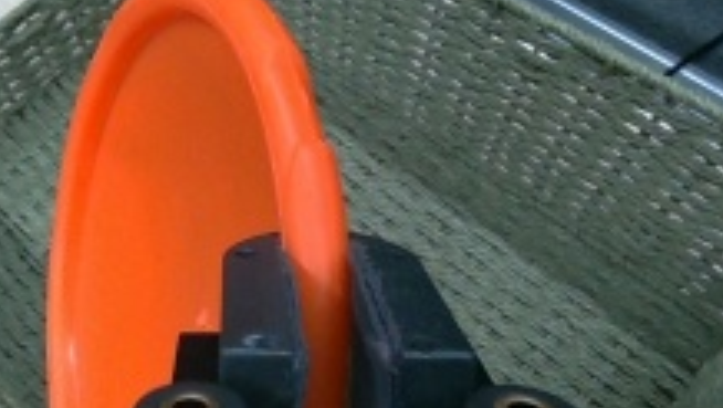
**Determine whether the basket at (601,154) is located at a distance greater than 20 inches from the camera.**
No

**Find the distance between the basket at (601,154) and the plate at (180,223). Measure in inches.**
Around 8.5 inches

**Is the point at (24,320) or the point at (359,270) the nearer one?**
The point at (359,270)

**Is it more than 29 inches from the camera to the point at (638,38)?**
Yes

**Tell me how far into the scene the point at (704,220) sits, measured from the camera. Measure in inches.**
Around 13.0 inches

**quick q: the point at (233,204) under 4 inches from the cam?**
No

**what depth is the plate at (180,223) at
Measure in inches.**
Around 7.6 inches

